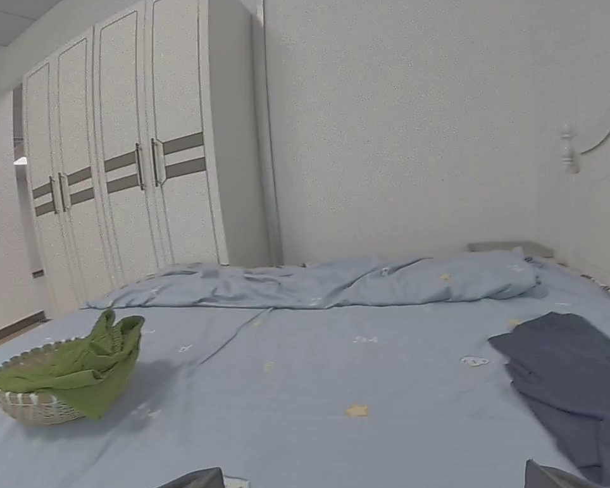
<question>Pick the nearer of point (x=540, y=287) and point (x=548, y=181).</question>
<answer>Point (x=540, y=287) is closer to the camera.</answer>
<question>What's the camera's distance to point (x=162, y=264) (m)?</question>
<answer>About 1.75m.</answer>
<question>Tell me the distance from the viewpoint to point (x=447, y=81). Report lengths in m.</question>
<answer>Point (x=447, y=81) sits about 1.66m away.</answer>
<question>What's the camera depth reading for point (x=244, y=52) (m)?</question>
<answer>Approximately 1.85m.</answer>
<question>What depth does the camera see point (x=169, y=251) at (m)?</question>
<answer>Roughly 1.72m from the viewpoint.</answer>
